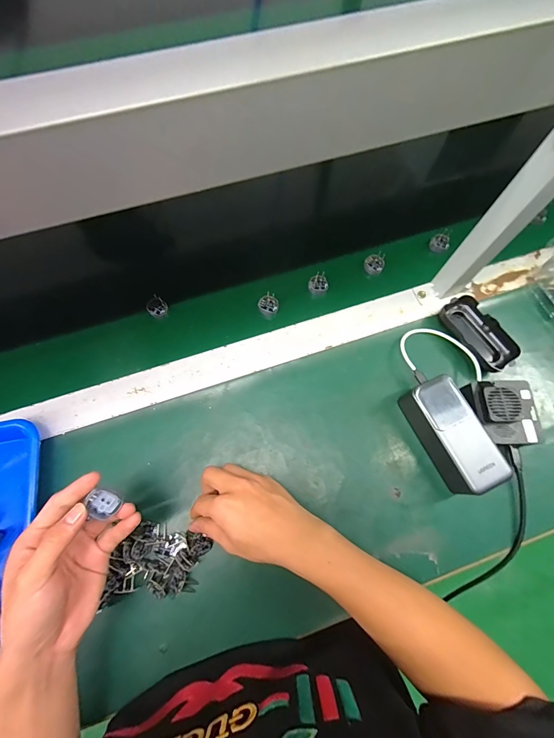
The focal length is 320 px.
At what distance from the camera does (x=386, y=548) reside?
36.7 centimetres

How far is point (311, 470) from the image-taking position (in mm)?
397

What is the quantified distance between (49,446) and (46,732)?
259 millimetres

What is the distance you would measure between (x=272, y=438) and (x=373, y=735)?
25.7 cm

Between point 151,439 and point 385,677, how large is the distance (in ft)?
1.085

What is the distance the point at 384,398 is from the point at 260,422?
165 mm

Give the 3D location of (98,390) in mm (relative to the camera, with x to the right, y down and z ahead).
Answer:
(-236, 28, 429)

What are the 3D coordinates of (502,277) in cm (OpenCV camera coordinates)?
(33.8, -13.8, 48.5)

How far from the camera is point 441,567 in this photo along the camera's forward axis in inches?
14.36

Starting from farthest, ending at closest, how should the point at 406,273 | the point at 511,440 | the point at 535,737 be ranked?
the point at 406,273
the point at 511,440
the point at 535,737

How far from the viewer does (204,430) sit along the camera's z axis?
16.10 inches

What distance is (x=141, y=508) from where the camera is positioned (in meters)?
0.384

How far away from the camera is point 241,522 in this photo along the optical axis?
30.5 centimetres

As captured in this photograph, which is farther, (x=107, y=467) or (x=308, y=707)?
(x=107, y=467)

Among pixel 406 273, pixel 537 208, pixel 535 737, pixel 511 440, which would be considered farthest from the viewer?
pixel 406 273

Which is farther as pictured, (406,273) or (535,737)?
(406,273)

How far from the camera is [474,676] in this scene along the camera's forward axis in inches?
9.95

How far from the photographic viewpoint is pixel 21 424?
0.381 m

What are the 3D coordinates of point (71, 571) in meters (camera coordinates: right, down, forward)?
(-0.181, 0.178, 0.284)

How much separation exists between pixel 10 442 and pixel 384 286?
547mm

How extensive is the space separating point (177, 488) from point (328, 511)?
18.2 centimetres

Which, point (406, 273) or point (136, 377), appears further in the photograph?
point (406, 273)

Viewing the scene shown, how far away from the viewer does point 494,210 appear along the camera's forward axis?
1.131ft
